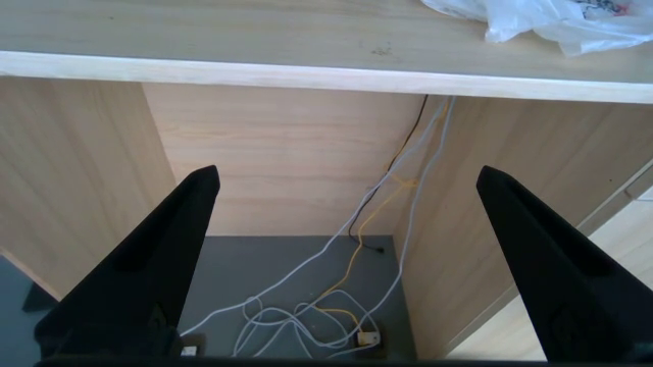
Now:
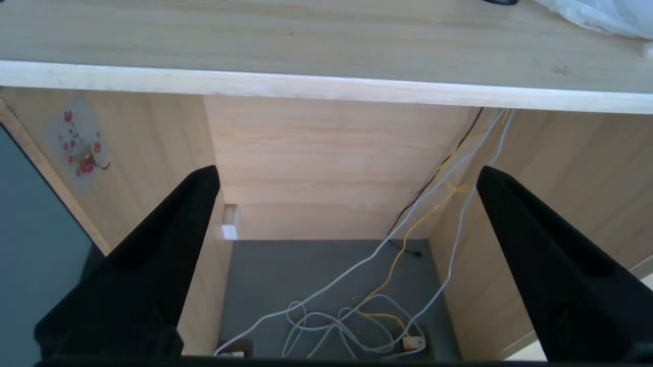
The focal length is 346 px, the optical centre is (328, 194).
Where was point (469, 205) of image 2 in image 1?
[419, 200]
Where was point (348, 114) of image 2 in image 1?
[291, 108]
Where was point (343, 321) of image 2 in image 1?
[298, 317]
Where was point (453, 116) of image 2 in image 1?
[399, 110]
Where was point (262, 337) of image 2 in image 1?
[215, 332]
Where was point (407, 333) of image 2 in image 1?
[360, 328]
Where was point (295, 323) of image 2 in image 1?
[250, 318]
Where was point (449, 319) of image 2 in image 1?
[406, 315]
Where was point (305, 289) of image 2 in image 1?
[263, 284]
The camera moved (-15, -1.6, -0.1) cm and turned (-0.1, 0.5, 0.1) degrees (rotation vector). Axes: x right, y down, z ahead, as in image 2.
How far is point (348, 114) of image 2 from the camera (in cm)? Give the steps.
Same point in image 1: (291, 108)
Lens distortion: small
With the camera's turn undone = (291, 108) rotated by (0.1, -0.5, -0.1) degrees = (288, 107)
Disparity in x = 288 - 348 = -60 px
Pixels from centre = 288 - 328 = -40 px
Depth = (focal length * move right - pixels from centre * move ahead) / disparity = (346 * (-15) - (-40) * (-0.1)) / (-60) = (-5190 - 4) / (-60) = -5194 / (-60) = 86.6 cm
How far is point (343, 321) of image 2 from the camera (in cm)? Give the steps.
Same point in image 1: (298, 317)
Lens distortion: small
With the camera's turn undone = (298, 317) rotated by (0.1, -0.5, -0.1) degrees = (295, 316)
Disparity in x = 295 - 343 = -48 px
Pixels from centre = 295 - 328 = -33 px
Depth = (focal length * move right - pixels from centre * move ahead) / disparity = (346 * (-15) - (-33) * (-0.1)) / (-48) = (-5190 - 3.3) / (-48) = -5193.3 / (-48) = 108.2 cm
